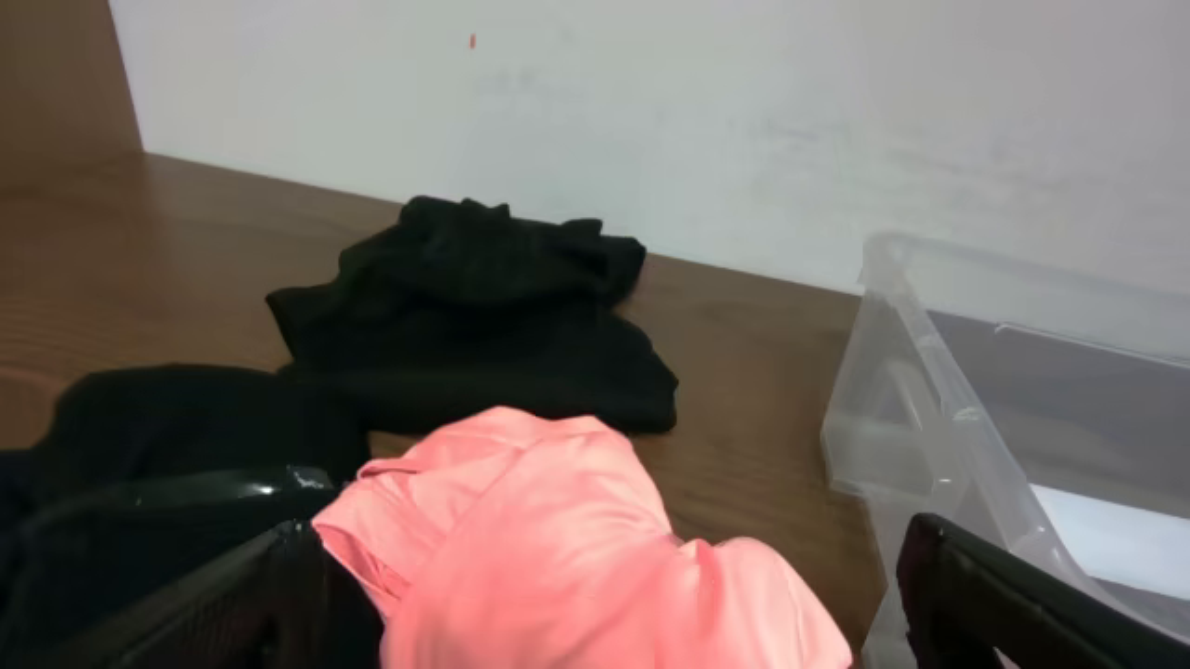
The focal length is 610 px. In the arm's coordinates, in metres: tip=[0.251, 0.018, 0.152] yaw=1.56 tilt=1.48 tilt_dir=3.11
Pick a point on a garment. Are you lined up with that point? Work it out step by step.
Garment: pixel (497, 532)
Where the gripper would land, going straight down: below the picture
Error right in the picture: about -0.019 m
Error up in the picture: about 0.101 m
Picture right, in the arm's axes = (cos(yaw), sin(yaw)) = (cos(1.56), sin(1.56)) = (0.011, 1.000)
Picture up, in the arm's axes = (-sin(yaw), cos(yaw)) = (-1.000, 0.011)
Move = error right * picture right + error up * picture up = -0.019 * (0.011, 1.000) + 0.101 * (-1.000, 0.011) = (-0.101, -0.018) m
Target = tip + move = (0.251, 0.018) + (-0.101, -0.018) = (0.150, 0.000) m
Distance to move = sqrt((-0.101)^2 + (-0.018)^2) = 0.103 m
Lined up (within 0.02 m)? 0.103 >= 0.02, so no
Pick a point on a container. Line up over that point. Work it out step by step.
Container: pixel (1010, 374)
Where the gripper would land, going straight down: below the picture
Error right in the picture: about 0.290 m
Error up in the picture: about 0.255 m
Picture right, in the arm's axes = (cos(yaw), sin(yaw)) = (cos(1.56), sin(1.56)) = (0.011, 1.000)
Picture up, in the arm's axes = (-sin(yaw), cos(yaw)) = (-1.000, 0.011)
Move = error right * picture right + error up * picture up = 0.290 * (0.011, 1.000) + 0.255 * (-1.000, 0.011) = (-0.252, 0.293) m
Target = tip + move = (0.251, 0.018) + (-0.252, 0.293) = (-0.001, 0.311) m
Distance to move = sqrt((-0.252)^2 + 0.293^2) = 0.386 m
Lined up before moving (within 0.02 m)? 0.386 >= 0.02, so no
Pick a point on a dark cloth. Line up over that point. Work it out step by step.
Dark cloth: pixel (460, 324)
Where the gripper would land, going straight down: below the picture
Error right in the picture: about -0.064 m
Error up in the picture: about 0.252 m
Picture right, in the arm's axes = (cos(yaw), sin(yaw)) = (cos(1.56), sin(1.56)) = (0.011, 1.000)
Picture up, in the arm's axes = (-sin(yaw), cos(yaw)) = (-1.000, 0.011)
Move = error right * picture right + error up * picture up = -0.064 * (0.011, 1.000) + 0.252 * (-1.000, 0.011) = (-0.253, -0.061) m
Target = tip + move = (0.251, 0.018) + (-0.253, -0.061) = (-0.002, -0.043) m
Distance to move = sqrt((-0.253)^2 + (-0.061)^2) = 0.260 m
Lined up before moving (within 0.02 m)? 0.260 >= 0.02, so no
